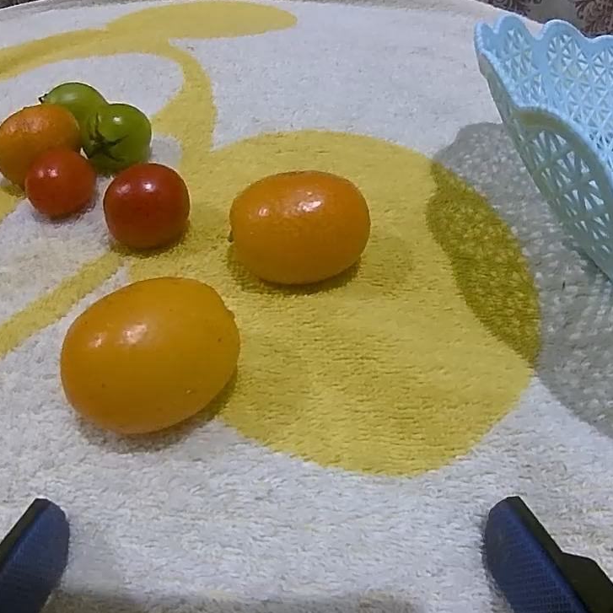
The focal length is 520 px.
Which is horizontally closer to the left edge of the image, the orange fruit at (x=303, y=224) or the orange tomato at (x=35, y=129)?
the orange tomato
Suppose a tracker confused the two and placed the orange fruit at (x=303, y=224) at the orange tomato at (x=35, y=129)'s location. In the image, is its error toward the right or left?
left
A robot must accept the correct claim about distance to the camera. Which does it accept: the smooth orange-yellow fruit at (x=148, y=353) is nearer or the orange tomato at (x=35, y=129) is nearer?
the smooth orange-yellow fruit is nearer
Suppose the image were accidentally flipped top-to-bottom. On which side of centre would the smooth orange-yellow fruit at (x=148, y=353) then be, left or right?
left
